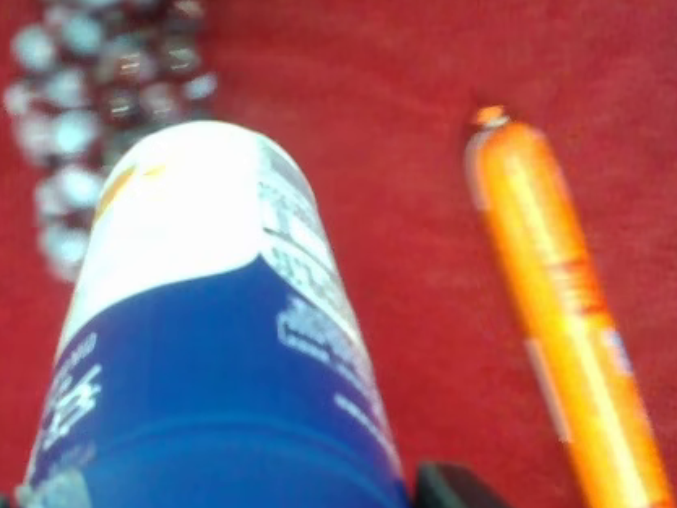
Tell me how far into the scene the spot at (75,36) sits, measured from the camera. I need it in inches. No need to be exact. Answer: Around 14 inches.
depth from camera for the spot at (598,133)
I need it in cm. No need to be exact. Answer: Around 38 centimetres.
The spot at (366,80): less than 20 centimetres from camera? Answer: No.
